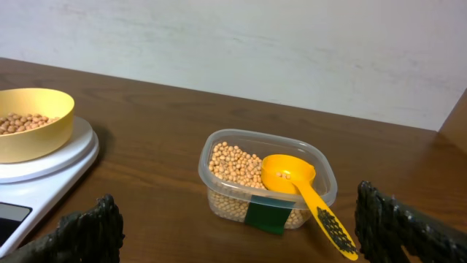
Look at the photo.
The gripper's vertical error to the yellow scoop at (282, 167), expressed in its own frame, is 4.0 inches down.
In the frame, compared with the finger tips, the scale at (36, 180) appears higher.
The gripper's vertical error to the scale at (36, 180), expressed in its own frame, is 3.6 inches down.
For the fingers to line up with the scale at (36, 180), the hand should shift 8.8 inches left.
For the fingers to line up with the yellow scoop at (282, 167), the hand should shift 2.6 inches right.
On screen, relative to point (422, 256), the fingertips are higher.
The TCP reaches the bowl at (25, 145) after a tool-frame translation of 8.7 inches left, 1.9 inches down and 5.8 inches forward.
